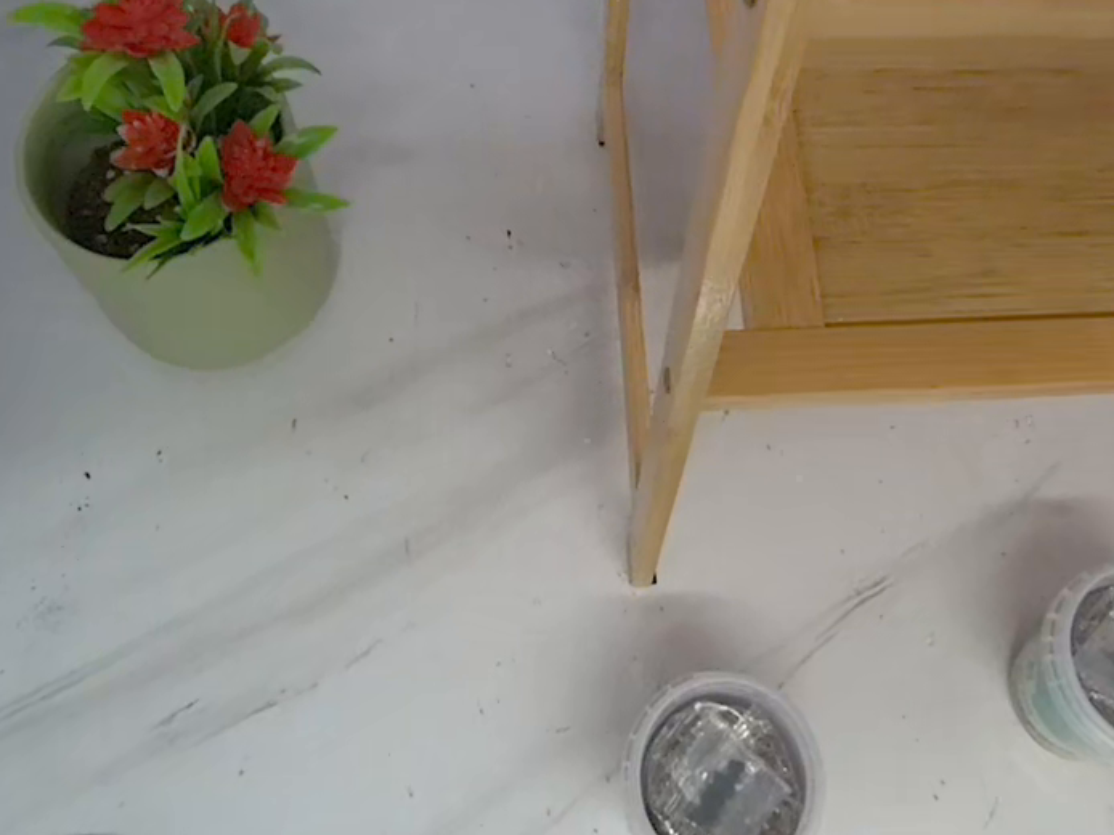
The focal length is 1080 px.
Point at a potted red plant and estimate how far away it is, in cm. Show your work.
Position in the image: (166, 153)
Edges: (58, 247), (282, 48)
Size in the image = sqrt((282 - 58)**2 + (247 - 48)**2) = 300 px
Physical size ~ 11.5 cm
Depth = focal length * physical size / size in the image = 1080 * 11.5 / 300 = 41.4 cm
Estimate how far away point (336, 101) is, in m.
0.537
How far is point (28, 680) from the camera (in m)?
0.426
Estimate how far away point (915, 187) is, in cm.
33.4
